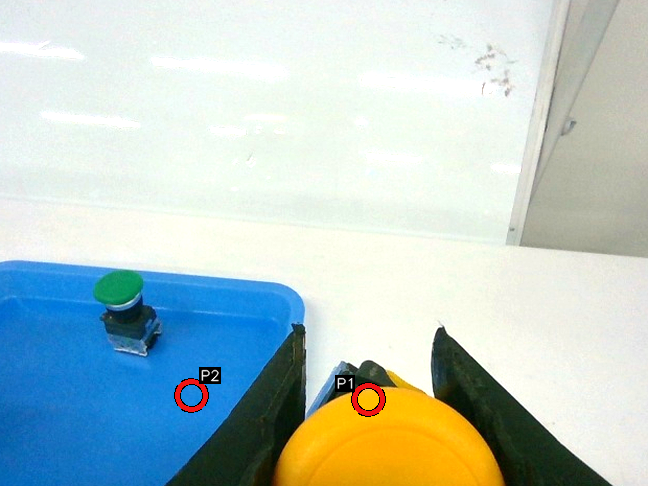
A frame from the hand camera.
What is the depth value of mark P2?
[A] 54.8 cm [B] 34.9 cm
B

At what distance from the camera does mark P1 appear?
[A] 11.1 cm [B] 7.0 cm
B

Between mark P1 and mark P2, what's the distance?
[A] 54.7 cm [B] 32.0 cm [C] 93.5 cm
B

